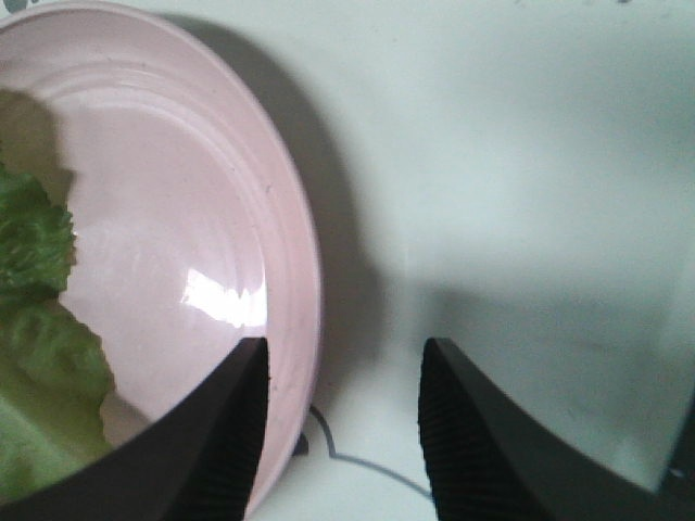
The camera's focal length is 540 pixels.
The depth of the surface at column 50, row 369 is eight inches.
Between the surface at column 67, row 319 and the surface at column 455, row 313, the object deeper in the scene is the surface at column 67, row 319.
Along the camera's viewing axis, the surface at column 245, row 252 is seven inches out.
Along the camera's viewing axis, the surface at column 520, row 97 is six inches out.
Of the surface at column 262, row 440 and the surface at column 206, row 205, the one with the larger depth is the surface at column 206, row 205.
